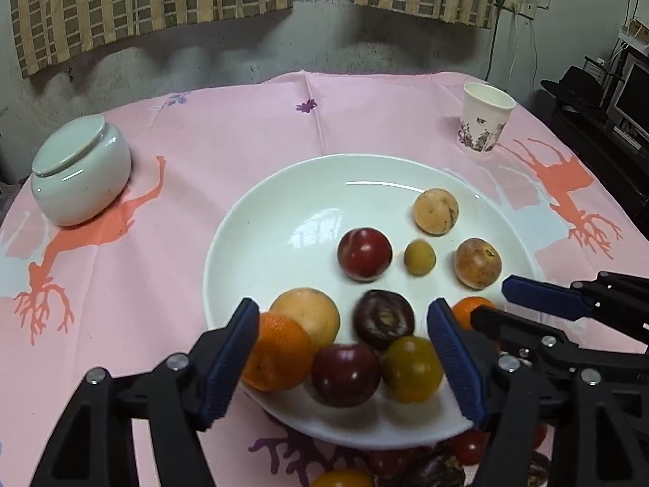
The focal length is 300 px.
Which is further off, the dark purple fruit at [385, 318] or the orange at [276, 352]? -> the dark purple fruit
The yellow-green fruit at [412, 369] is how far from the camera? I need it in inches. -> ~6.0 inches
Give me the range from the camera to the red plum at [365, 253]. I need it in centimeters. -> ~20.8 centimeters
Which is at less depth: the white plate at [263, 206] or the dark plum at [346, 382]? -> the dark plum
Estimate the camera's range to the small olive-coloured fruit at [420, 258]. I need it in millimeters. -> ~226 millimeters
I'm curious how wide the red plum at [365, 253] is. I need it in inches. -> ~1.6 inches
